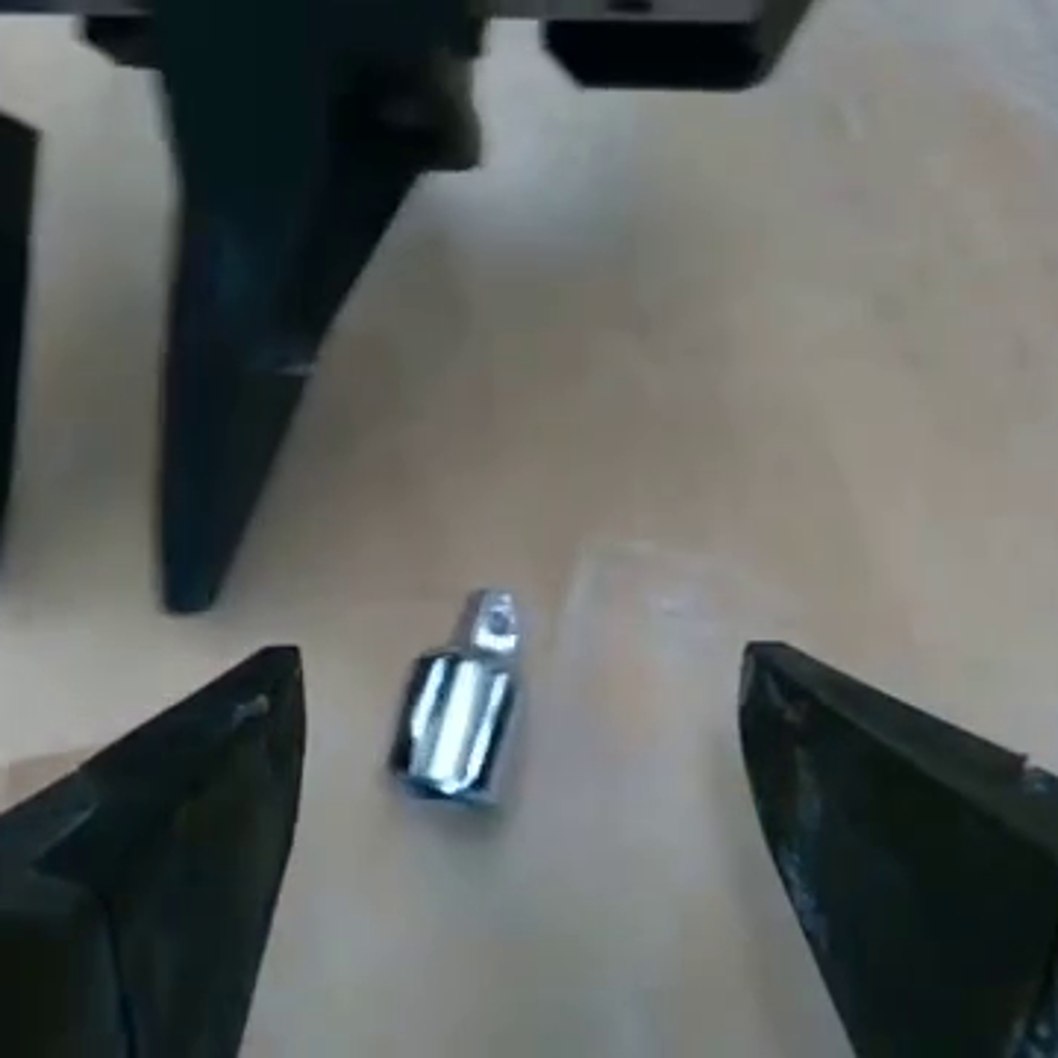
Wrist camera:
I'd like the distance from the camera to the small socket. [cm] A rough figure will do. 12 centimetres
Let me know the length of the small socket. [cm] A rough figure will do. 3 centimetres
